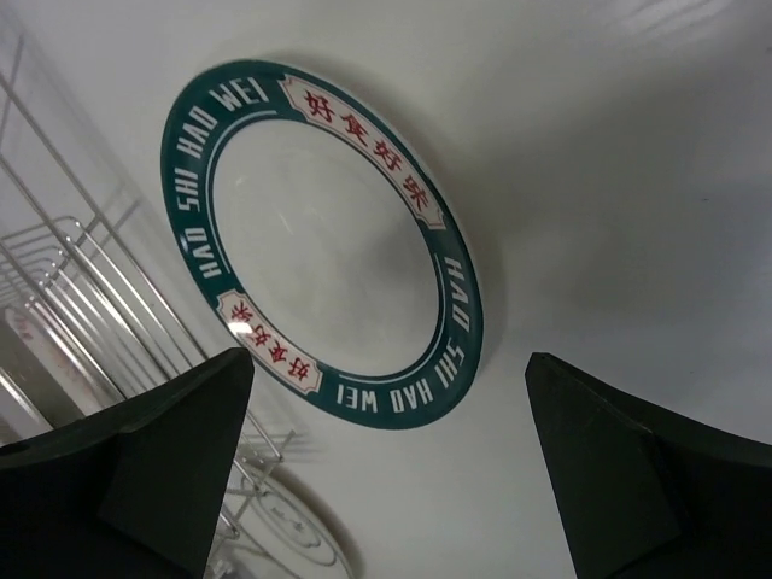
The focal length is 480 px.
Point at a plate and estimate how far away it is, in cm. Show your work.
Location: (320, 238)
Endpoints: (191, 82), (455, 404)
Size in pixels = √((455 - 191)² + (404 - 82)²) = 416 px
Real size ≈ 17.1 cm
Distance = focal length · real size / size in pixels = 480 · 17.1 / 416 = 19.7 cm
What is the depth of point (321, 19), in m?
0.163
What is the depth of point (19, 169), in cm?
36.8
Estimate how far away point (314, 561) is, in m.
0.466
